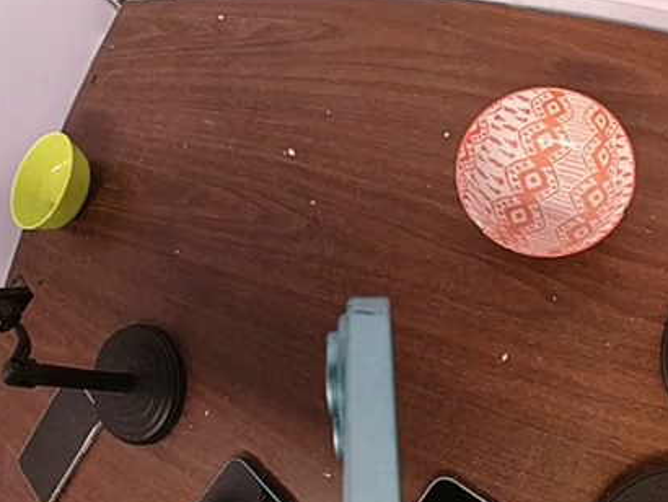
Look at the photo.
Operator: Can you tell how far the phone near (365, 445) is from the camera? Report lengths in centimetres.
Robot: Its depth is about 7.4 centimetres.
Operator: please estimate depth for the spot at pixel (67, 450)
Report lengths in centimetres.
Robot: The depth is 50.3 centimetres.
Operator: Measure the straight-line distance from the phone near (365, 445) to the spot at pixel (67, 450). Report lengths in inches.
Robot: Approximately 21.4 inches.
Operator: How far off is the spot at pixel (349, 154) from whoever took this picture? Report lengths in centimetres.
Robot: About 45.9 centimetres.
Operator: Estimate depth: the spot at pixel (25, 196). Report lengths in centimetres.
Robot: It's 58.3 centimetres away.
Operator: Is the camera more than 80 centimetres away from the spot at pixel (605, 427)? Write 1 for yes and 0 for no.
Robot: 0
